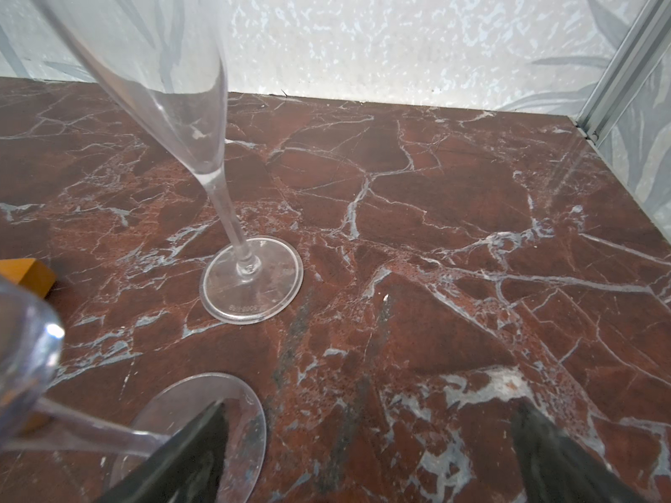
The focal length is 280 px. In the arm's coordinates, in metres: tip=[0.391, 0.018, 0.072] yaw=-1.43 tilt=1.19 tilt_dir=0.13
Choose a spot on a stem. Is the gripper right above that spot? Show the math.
Stem: pixel (249, 264)
Going straight down, the gripper lands at: (357, 450)
Error right in the picture ≈ -0.078 m
Error up in the picture ≈ 0.102 m
Picture right, in the arm's axes = (cos(yaw), sin(yaw)) = (cos(-1.43), sin(-1.43)) = (0.140, -0.990)
Picture up, in the arm's axes = (-sin(yaw), cos(yaw)) = (0.990, 0.140)
Move = error right × picture right + error up × picture up = -0.078 × (0.140, -0.990) + 0.102 × (0.990, 0.140) = (0.090, 0.091) m
Target = tip + move = (0.391, 0.018) + (0.090, 0.091) = (0.481, 0.109) m
Length of the move = √(0.090² + 0.091²) = 0.128 m
Lined up (within 0.02 m)? 0.128 ≥ 0.02, so no
